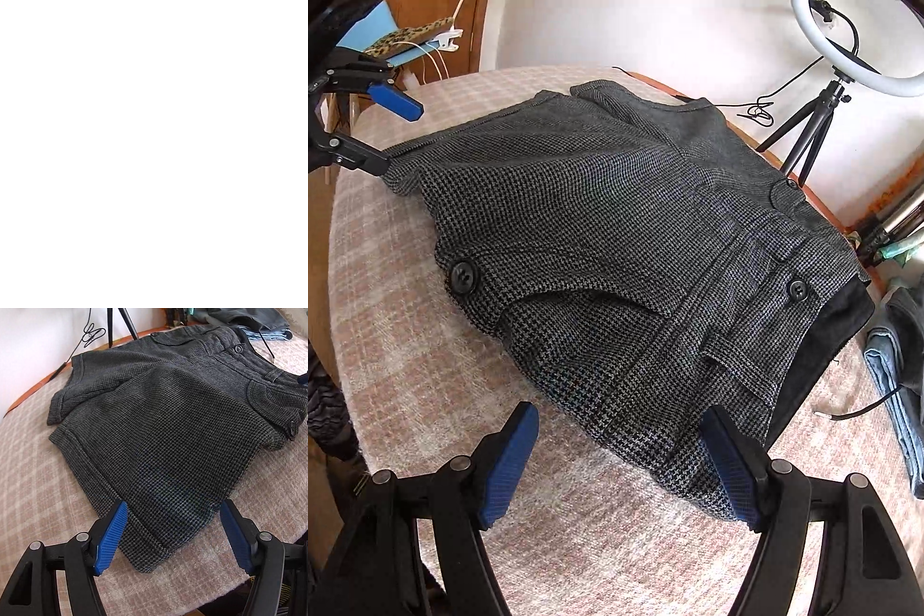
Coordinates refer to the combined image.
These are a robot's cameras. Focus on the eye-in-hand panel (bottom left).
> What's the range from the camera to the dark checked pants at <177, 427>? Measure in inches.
Roughly 6.6in.
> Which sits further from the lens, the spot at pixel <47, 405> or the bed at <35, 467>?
The spot at pixel <47, 405>.
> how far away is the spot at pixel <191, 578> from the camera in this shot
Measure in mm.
Roughly 120mm.
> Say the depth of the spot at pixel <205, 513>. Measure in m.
Roughly 0.126m.
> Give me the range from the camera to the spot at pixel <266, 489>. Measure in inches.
Roughly 5.6in.
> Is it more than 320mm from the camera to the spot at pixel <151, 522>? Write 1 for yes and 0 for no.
0
